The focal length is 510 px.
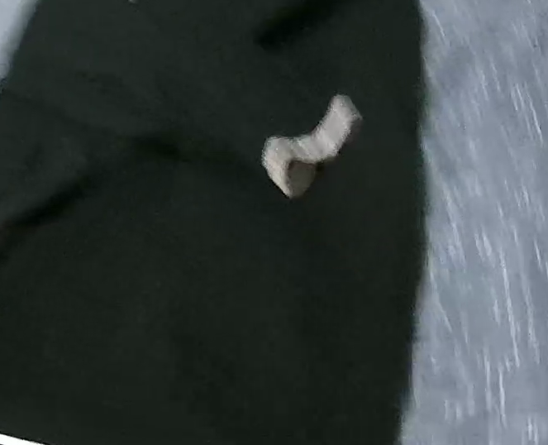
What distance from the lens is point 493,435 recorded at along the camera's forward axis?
0.170 metres

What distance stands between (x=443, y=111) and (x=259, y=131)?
100 mm

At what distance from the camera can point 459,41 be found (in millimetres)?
283

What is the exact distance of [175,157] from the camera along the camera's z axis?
311 mm

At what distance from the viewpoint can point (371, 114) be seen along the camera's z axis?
26.9 cm

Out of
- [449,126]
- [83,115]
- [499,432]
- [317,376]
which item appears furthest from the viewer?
[83,115]

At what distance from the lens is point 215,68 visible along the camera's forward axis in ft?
1.056

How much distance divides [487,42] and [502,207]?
12.0cm

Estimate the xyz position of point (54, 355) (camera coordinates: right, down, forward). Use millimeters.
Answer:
(-134, 76, 281)

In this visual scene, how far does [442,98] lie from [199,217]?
151mm

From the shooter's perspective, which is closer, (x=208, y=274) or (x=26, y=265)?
(x=208, y=274)

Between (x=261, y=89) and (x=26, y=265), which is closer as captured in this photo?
(x=261, y=89)

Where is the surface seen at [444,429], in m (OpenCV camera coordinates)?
(0.068, 0.079, 0.180)

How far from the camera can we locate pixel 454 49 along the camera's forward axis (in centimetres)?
28.3

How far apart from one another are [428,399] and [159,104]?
0.248 metres

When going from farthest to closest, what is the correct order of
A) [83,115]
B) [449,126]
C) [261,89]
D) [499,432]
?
[83,115]
[261,89]
[449,126]
[499,432]

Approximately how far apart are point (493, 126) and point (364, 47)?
90 mm

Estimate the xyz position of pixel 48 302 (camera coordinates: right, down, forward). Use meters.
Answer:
(-0.147, 0.047, 0.306)

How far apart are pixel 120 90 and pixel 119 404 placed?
0.234 metres

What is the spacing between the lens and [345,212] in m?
0.247

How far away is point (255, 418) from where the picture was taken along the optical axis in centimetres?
21.3

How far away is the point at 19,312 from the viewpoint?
0.315 m

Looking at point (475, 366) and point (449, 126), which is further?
point (449, 126)
